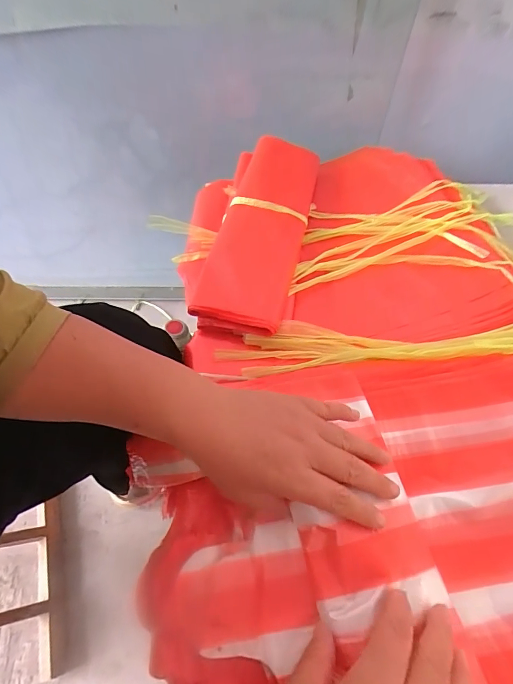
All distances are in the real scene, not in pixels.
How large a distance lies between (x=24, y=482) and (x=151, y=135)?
2.971ft

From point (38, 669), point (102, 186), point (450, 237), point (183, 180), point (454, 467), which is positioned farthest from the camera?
point (183, 180)

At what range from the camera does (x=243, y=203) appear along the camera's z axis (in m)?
0.55

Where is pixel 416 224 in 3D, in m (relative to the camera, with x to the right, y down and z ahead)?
(0.236, -0.174, 0.556)

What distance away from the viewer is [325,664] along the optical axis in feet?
0.80

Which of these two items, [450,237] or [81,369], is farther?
[450,237]

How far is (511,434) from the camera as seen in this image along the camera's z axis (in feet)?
1.19

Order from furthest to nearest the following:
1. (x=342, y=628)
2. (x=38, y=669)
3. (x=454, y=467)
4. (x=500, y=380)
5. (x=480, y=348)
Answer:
(x=38, y=669), (x=480, y=348), (x=500, y=380), (x=454, y=467), (x=342, y=628)

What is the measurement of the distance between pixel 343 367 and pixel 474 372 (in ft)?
0.45

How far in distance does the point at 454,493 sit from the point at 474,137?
693 millimetres

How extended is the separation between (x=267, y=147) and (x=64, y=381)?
0.50 meters

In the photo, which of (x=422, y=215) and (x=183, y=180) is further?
(x=183, y=180)

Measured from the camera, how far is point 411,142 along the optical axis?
0.73m

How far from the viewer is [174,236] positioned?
98.4 cm

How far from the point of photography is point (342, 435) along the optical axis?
318 mm

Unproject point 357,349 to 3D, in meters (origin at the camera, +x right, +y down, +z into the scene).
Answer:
(0.120, 0.009, 0.444)

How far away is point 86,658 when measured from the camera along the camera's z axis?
2.055 ft

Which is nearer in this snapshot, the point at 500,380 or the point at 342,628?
the point at 342,628

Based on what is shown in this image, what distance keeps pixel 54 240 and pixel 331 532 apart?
1108mm

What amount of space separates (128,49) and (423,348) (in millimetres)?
706

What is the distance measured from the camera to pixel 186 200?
1228 mm

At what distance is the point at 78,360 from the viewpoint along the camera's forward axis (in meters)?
0.30

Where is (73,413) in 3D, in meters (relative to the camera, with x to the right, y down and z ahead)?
(-0.149, 0.058, 0.307)
